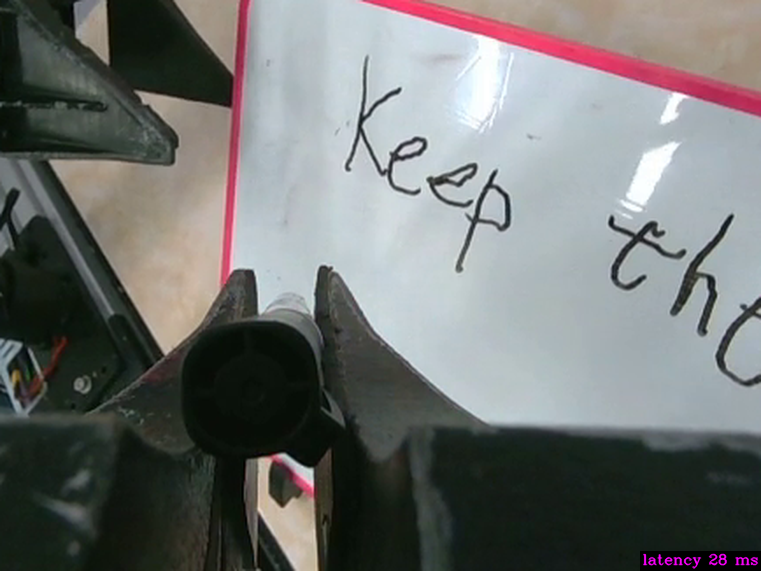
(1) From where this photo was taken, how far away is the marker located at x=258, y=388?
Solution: around 7.4 cm
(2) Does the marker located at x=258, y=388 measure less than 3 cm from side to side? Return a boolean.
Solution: true
